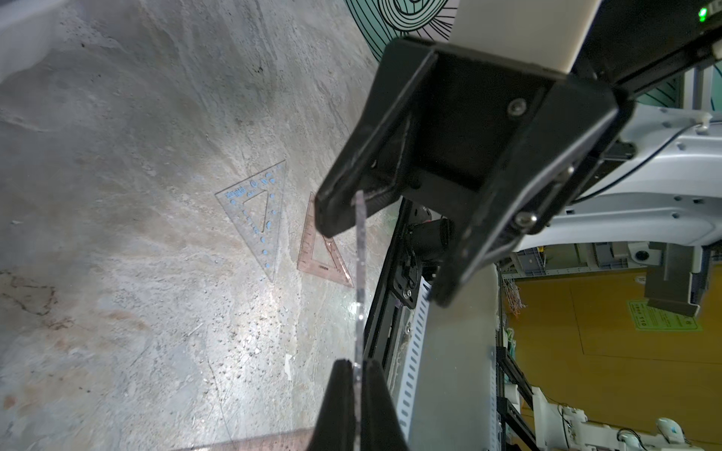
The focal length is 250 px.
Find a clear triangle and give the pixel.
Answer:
(258, 218)

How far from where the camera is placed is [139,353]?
6.36 inches

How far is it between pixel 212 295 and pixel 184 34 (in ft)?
0.699

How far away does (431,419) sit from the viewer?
389 millimetres

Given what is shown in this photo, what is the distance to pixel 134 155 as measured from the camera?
0.179 metres

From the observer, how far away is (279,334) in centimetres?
23.5

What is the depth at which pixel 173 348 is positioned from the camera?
0.175 metres

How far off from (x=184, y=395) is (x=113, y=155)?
161 millimetres

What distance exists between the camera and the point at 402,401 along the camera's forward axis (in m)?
0.343

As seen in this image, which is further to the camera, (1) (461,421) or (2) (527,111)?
(1) (461,421)

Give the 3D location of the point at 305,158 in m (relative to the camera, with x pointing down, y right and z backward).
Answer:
(-0.079, -0.059, -0.300)

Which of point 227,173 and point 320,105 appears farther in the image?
point 320,105

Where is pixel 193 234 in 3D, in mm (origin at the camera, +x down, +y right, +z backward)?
(3, -127, -197)

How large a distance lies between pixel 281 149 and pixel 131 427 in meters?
0.236

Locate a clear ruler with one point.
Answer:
(358, 273)

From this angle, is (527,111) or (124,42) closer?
(527,111)

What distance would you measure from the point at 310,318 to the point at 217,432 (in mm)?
109

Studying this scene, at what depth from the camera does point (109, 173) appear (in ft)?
0.548

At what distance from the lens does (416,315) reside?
1.334 ft
